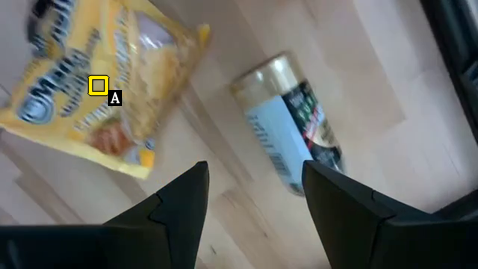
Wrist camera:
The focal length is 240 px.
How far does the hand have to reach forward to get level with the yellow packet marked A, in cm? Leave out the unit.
7.4

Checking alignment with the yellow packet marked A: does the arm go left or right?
left

